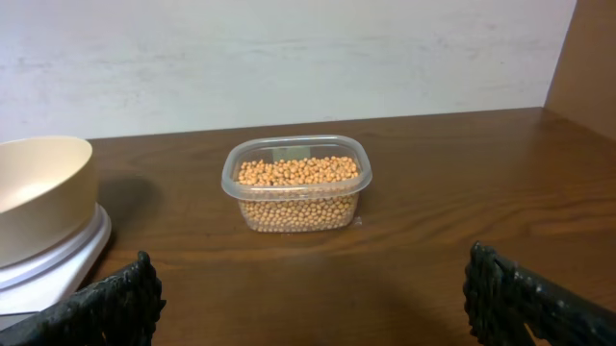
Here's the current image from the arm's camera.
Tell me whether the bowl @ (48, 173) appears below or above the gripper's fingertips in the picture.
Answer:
The bowl @ (48, 173) appears above the gripper's fingertips in the picture.
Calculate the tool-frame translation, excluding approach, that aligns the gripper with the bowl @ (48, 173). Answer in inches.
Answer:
The sideways and vertical offset from the gripper's axis to the bowl @ (48, 173) is 11.8 in left and 3.2 in down.
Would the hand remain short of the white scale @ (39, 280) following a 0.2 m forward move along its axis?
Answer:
no
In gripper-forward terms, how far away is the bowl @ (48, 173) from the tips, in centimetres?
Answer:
That'd be 25.1 cm.
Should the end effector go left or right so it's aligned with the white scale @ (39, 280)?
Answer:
Going by the photo, left.
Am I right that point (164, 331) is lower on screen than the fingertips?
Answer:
Yes.
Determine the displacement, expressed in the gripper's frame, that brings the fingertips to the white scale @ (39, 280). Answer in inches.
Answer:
Move the gripper 9.5 in left, 5.4 in down and 5.6 in forward.
